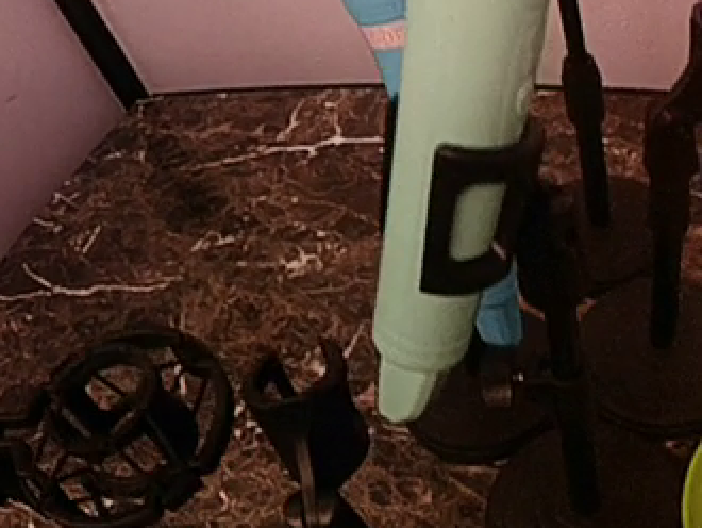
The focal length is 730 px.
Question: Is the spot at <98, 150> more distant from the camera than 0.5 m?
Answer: Yep.

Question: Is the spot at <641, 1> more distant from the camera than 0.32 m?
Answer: Yep.

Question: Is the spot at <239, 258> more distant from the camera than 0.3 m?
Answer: Yep.

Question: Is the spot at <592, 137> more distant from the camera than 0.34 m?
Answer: Yep.

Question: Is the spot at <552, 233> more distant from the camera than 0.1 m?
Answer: Yep.

